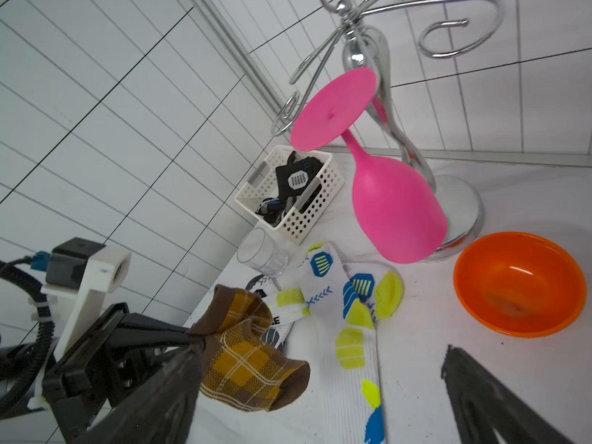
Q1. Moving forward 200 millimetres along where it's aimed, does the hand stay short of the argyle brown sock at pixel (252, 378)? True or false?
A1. False

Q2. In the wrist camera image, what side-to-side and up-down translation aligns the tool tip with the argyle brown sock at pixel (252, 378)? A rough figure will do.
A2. 74 millimetres to the left, 172 millimetres down

